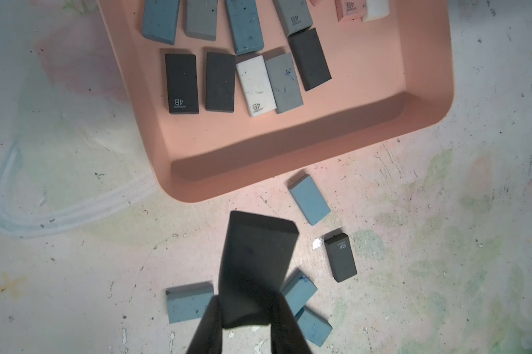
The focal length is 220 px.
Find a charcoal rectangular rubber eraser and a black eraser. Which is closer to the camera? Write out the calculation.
Charcoal rectangular rubber eraser: pixel (180, 62), depth ~ 18.2 cm
Black eraser: pixel (337, 244), depth ~ 23.6 cm
Compare the depths: 18.2 < 23.6
Closer to the camera: charcoal rectangular rubber eraser
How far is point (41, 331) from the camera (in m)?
0.198
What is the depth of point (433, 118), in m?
0.212
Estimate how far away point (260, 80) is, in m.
0.193
